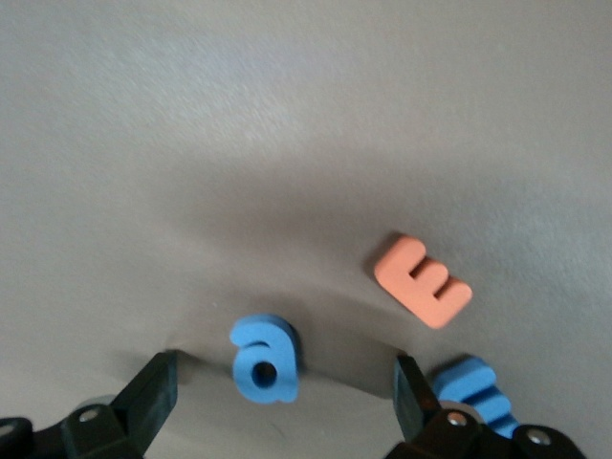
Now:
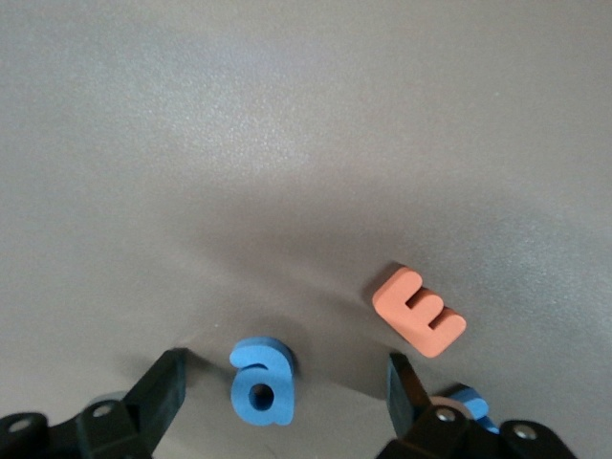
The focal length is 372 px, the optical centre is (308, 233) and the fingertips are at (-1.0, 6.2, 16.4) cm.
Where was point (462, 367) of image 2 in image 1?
[468, 337]
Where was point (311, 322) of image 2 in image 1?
[312, 297]
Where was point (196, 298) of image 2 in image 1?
[192, 278]
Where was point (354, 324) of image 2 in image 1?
[356, 299]
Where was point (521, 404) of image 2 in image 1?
[529, 372]
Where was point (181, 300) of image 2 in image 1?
[177, 280]
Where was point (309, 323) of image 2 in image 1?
[310, 298]
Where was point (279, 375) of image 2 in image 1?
[281, 352]
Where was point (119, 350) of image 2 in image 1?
[112, 342]
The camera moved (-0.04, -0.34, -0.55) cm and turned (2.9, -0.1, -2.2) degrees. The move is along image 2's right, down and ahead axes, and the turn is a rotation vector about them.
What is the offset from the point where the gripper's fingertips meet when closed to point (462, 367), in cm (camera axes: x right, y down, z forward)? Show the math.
Same point in image 1: (468, 337)
Lens distortion: small
Without the rotation = (468, 337) rotated by (-2.9, 0.1, 2.2) degrees = (467, 364)
Shift in x = 467 - 462 = 5 px, too small to triangulate
Depth ≈ 14.5 cm
Right of the camera = (x - centre x) × depth / focal length = (462 - 308) × 14.5 / 372 = 6.0 cm
Down from the camera = (y - centre y) × depth / focal length = (367 - 233) × 14.5 / 372 = 5.2 cm
From the fingertips = (right, down, depth) - fingertips = (6.0, 5.2, 14.5) - (-1.0, 6.2, 16.4) = (7.0, -1.0, -1.9) cm
Is that point where the fingertips would close? no
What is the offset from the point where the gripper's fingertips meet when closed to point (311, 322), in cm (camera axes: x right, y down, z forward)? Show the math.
Same point in image 1: (312, 297)
Lens distortion: small
Without the rotation = (312, 297) rotated by (-2.9, 0.1, 2.2) degrees = (310, 317)
Shift in y = 317 - 322 = -5 px, too small to triangulate
Depth ≈ 14.5 cm
Right of the camera = (x - centre x) × depth / focal length = (311 - 308) × 14.5 / 372 = 0.1 cm
Down from the camera = (y - centre y) × depth / focal length = (322 - 233) × 14.5 / 372 = 3.5 cm
From the fingertips = (right, down, depth) - fingertips = (0.1, 3.5, 14.5) - (-1.0, 6.2, 16.4) = (1.1, -2.7, -1.9) cm
Is that point where the fingertips would close? no
